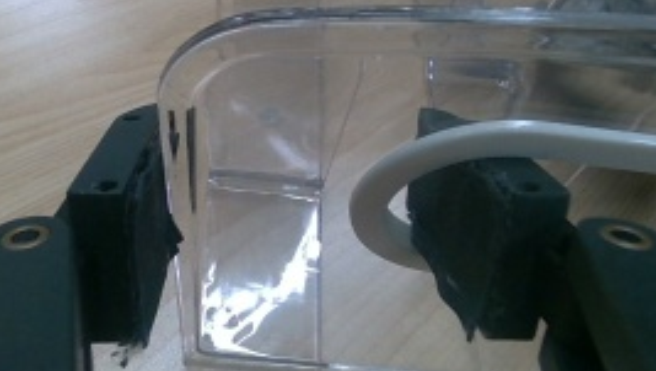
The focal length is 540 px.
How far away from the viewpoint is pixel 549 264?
3.24 inches

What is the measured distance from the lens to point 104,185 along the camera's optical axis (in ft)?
0.251

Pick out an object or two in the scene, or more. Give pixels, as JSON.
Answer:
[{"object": "white cable", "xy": [527, 146]}]

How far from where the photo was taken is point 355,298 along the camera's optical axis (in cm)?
20.2

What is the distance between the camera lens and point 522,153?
0.090m

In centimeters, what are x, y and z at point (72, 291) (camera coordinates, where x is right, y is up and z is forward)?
(-3.1, -1.3, 6.3)

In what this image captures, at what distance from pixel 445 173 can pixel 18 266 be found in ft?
0.230

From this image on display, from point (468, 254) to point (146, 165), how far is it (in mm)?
55

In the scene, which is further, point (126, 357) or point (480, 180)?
point (126, 357)

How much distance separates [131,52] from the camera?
253mm

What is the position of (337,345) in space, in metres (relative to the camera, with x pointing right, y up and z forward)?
(0.003, -0.056, 0.192)

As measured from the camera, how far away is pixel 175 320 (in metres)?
0.185

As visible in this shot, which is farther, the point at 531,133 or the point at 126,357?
the point at 126,357

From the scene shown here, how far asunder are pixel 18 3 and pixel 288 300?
0.214 meters

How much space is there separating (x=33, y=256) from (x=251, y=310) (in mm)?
130

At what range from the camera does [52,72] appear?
23.8cm

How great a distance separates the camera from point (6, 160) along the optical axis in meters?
0.208

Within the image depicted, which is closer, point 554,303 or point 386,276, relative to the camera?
point 554,303
